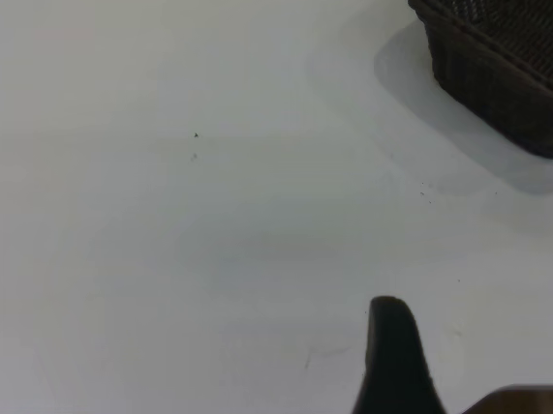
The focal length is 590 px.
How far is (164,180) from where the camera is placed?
0.488 meters

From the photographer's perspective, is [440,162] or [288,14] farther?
[288,14]

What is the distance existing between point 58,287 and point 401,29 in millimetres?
378

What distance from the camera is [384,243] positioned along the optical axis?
0.457m

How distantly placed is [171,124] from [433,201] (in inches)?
9.04

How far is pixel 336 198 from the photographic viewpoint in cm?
47.7

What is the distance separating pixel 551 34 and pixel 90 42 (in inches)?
16.59

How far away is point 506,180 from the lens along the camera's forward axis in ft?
1.578

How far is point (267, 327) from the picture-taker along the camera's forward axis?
0.429 m

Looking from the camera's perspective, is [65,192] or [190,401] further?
[65,192]

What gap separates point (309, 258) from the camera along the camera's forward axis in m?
0.453

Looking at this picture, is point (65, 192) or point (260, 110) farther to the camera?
point (260, 110)

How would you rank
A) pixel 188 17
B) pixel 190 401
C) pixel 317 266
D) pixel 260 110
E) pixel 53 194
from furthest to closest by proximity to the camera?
pixel 188 17 > pixel 260 110 > pixel 53 194 > pixel 317 266 > pixel 190 401

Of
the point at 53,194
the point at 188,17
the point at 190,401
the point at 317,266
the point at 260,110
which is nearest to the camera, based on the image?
the point at 190,401

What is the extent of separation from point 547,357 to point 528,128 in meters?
0.173

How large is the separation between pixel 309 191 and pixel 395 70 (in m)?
0.149

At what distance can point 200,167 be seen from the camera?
49.3cm

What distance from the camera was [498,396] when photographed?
0.421 meters

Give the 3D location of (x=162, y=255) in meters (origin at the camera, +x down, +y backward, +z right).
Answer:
(0.038, -0.457, -0.087)

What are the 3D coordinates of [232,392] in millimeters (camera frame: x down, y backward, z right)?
(127, -409, -30)

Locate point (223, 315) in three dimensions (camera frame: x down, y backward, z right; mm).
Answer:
(80, -434, -39)

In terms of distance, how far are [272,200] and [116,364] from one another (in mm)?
168

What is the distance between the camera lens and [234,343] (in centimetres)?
42.4
